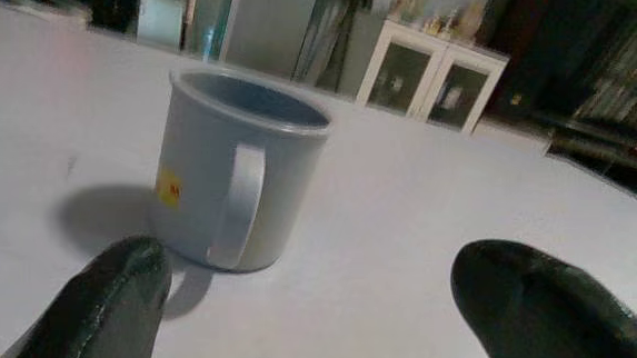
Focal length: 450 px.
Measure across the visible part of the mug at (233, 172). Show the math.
Real span ~ 7.1 cm
Opposite edges: (161, 148), (302, 195)
Span in pixels = sqrt((302 - 161)**2 + (195 - 148)**2) = 149 px
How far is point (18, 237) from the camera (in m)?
0.203
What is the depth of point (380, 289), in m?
0.259
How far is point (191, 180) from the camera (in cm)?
20.0
